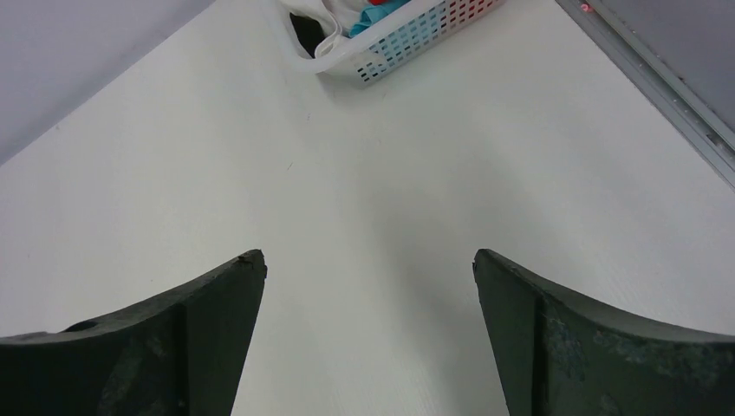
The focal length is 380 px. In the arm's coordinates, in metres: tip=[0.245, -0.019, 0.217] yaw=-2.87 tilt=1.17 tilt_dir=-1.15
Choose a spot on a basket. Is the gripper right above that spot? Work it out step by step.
Basket: at (407, 44)
Going straight down, the gripper lands at: (449, 290)
Error right in the image ≈ -0.018 m
Error up in the image ≈ 0.233 m
Image right, in the arm's axes = (cos(yaw), sin(yaw)) = (cos(-2.87), sin(-2.87)) = (-0.963, -0.268)
Image up, in the arm's axes = (-sin(yaw), cos(yaw)) = (0.268, -0.963)
Move = error right × image right + error up × image up = -0.018 × (-0.963, -0.268) + 0.233 × (0.268, -0.963) = (0.080, -0.220) m
Goal = tip + move = (0.245, -0.019) + (0.080, -0.220) = (0.325, -0.239) m
Length of the move = √(0.080² + (-0.220)²) = 0.234 m
Lined up (within 0.02 m)? 0.234 ≥ 0.02, so no
